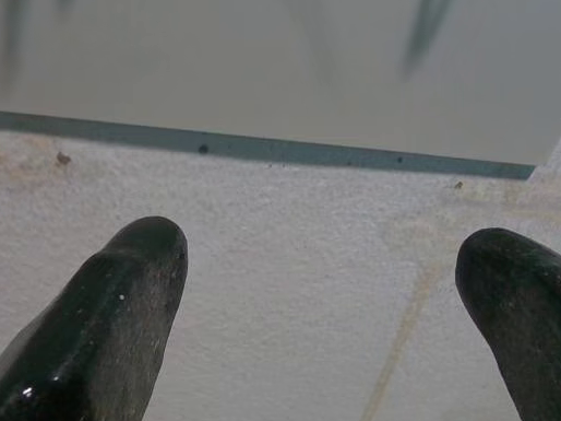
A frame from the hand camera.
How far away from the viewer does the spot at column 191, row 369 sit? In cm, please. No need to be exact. 27 centimetres
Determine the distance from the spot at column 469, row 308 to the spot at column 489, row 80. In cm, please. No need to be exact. 12 centimetres
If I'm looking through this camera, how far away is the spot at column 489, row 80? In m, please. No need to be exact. 0.18 metres
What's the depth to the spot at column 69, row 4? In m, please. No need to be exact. 0.15 metres
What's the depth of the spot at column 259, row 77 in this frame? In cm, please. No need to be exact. 17 centimetres
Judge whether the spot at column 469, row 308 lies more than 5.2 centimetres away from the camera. Yes
